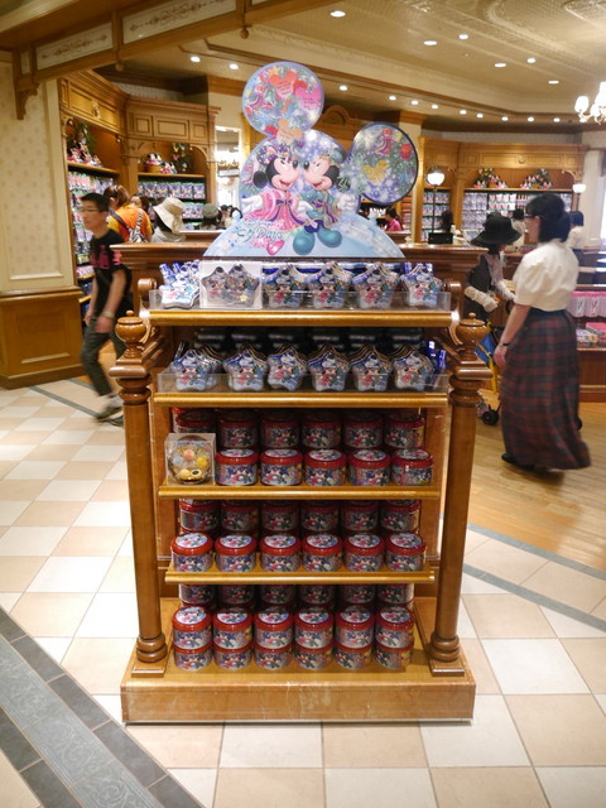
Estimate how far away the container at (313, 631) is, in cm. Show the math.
Edges: (313, 608), (313, 649)
Actual size ≈ 13.0 cm
Size in pixels = 649 - 608 = 41 px
Focal length ≈ 650 px
Depth = focal length * actual size / size in pixels = 650 * 13.0 / 41 = 206.1 cm
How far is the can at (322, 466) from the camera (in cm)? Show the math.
Edges: (303, 468), (346, 468)
Actual size ≈ 12.6 cm
Size in pixels = 346 - 303 = 43 px
Depth = focal length * actual size / size in pixels = 650 * 12.6 / 43 = 190.5 cm
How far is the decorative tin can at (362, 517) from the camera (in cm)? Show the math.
Edges: (340, 517), (378, 517)
Actual size ≈ 12.3 cm
Size in pixels = 378 - 340 = 38 px
Depth = focal length * actual size / size in pixels = 650 * 12.3 / 38 = 210.4 cm
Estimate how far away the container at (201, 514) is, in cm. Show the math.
Edges: (178, 516), (219, 516)
Actual size ≈ 13.4 cm
Size in pixels = 219 - 178 = 41 px
Depth = focal length * actual size / size in pixels = 650 * 13.4 / 41 = 212.4 cm
